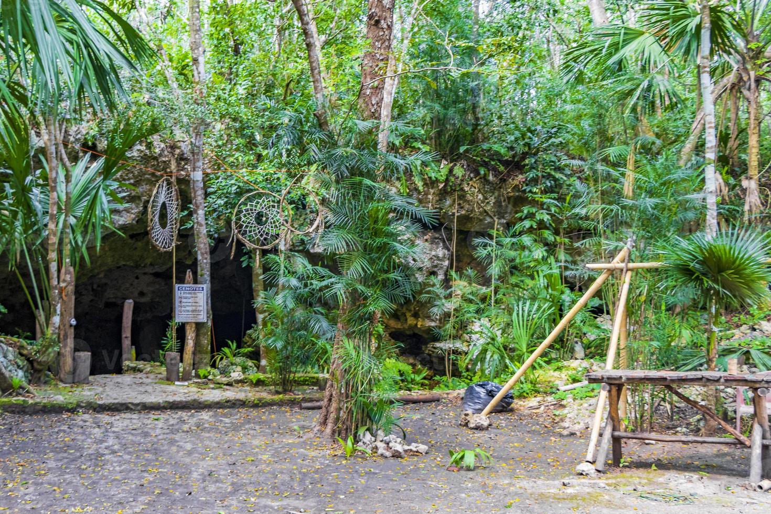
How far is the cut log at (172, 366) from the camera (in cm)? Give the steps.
Endpoints: (172, 351), (172, 381)
Physical size ≈ 37.1 cm
Apparent size = 381 − 351 = 30 px
Focal length ≈ 590 px
Distance from the camera = focal length × physical size / apparent size = 590 × 37.1 / 30 = 729.6 cm
